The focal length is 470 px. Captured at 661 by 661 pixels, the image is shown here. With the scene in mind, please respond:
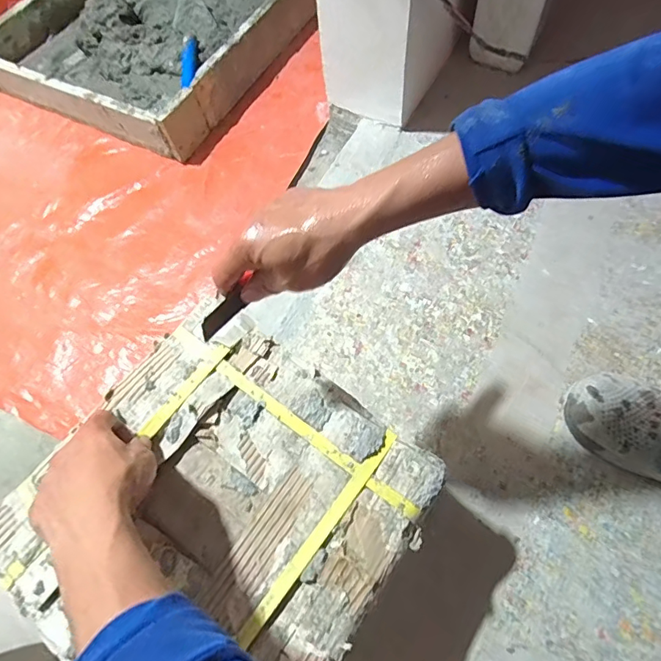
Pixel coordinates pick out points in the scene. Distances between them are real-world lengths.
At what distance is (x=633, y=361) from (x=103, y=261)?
2.775 feet

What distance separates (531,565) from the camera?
0.551 meters

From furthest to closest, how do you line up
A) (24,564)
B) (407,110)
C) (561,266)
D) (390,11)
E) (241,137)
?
(241,137) → (407,110) → (561,266) → (390,11) → (24,564)

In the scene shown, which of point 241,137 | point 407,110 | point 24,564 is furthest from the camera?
point 241,137

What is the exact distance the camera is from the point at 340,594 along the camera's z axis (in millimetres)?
409

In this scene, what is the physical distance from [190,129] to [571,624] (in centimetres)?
95.1

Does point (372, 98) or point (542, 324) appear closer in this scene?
point (542, 324)

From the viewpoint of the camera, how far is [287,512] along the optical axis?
440 mm

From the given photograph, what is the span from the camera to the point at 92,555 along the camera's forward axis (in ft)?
0.985

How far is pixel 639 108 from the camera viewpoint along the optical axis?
239 millimetres

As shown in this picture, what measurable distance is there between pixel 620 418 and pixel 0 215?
1048mm

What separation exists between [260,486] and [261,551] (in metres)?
0.053

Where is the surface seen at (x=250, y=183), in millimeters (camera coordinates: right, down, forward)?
(-145, -275, 873)

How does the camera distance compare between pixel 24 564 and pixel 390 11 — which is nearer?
pixel 24 564

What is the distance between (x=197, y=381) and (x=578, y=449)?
18.51 inches

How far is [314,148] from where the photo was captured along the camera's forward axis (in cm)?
89.2

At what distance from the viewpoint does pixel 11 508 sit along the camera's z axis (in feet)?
1.492

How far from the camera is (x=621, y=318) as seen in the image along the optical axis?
0.656 metres

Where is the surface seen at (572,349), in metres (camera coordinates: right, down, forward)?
(0.339, 0.026, 0.645)

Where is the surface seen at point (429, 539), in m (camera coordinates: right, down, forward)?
(0.118, 0.241, 0.564)

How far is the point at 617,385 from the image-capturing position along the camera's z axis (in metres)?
0.583

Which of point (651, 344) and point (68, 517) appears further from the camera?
point (651, 344)

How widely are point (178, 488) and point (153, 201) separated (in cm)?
60.2
